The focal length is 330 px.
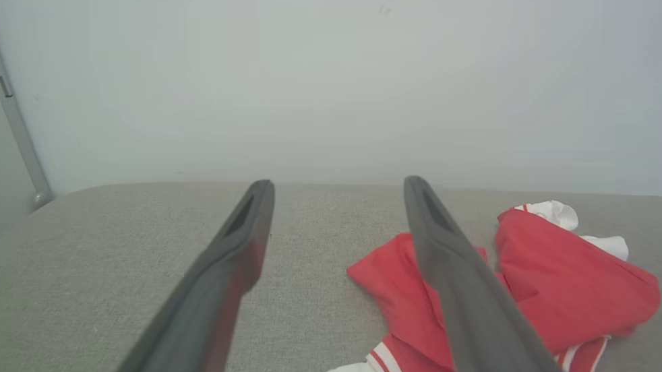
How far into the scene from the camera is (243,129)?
640 millimetres

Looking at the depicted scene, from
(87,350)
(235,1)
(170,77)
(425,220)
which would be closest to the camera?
(425,220)

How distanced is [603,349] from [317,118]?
1.699ft

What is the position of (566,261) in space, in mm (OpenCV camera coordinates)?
(217, 71, 294)

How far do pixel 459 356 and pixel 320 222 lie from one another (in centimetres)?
35.3

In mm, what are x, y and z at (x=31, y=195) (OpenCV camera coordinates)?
(-579, 17, 664)

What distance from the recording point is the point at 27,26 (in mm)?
546

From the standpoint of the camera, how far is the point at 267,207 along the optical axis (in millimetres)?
98

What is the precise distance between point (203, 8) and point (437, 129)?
18.29 inches

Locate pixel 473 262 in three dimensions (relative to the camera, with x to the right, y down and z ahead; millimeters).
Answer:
(31, 17, 71)

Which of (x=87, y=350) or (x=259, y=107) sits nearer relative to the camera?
(x=87, y=350)

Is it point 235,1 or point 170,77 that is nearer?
point 235,1

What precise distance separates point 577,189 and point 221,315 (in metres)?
0.858

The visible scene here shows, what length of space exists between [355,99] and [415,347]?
0.458 meters

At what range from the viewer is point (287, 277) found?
0.330m

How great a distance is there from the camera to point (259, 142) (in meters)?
0.652

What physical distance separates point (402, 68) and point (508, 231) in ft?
1.164

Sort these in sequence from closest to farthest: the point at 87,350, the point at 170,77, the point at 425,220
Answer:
the point at 425,220
the point at 87,350
the point at 170,77

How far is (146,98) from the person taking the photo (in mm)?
611

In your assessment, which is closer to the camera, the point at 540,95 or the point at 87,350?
the point at 87,350

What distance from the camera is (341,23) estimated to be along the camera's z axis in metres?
0.546

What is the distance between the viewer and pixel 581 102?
0.611m

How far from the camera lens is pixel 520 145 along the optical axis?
0.653 m
